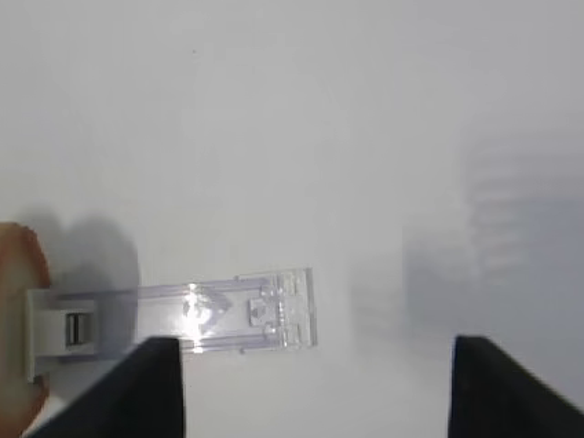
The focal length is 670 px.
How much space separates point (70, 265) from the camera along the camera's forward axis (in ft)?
1.121

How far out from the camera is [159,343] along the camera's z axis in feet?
0.373

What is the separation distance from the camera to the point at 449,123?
325 mm

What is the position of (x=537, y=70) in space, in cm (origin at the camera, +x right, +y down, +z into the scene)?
(11.8, -7.1, 32.2)

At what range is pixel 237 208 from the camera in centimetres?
33.4

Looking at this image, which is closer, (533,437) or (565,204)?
(533,437)

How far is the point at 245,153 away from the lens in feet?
1.101

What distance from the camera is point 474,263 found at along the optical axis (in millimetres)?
317

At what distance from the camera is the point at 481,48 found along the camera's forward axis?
326 mm

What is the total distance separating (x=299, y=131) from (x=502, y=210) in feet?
0.345

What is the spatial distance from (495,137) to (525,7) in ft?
0.211

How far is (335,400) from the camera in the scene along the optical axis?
12.61 inches

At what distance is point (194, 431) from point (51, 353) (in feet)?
0.259

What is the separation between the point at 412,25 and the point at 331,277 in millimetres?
130

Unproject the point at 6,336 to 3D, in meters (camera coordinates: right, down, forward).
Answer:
(-0.113, 0.047, 0.271)

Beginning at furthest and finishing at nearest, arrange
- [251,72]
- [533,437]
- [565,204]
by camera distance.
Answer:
[251,72]
[565,204]
[533,437]

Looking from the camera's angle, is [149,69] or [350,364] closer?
[350,364]

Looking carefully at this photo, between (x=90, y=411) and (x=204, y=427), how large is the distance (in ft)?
0.818

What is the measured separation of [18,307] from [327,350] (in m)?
0.138

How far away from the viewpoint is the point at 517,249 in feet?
1.035

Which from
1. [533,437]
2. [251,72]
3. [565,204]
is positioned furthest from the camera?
[251,72]

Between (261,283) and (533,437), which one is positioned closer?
(533,437)

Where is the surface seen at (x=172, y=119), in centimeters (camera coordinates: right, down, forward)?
(-6.0, -5.0, 34.2)
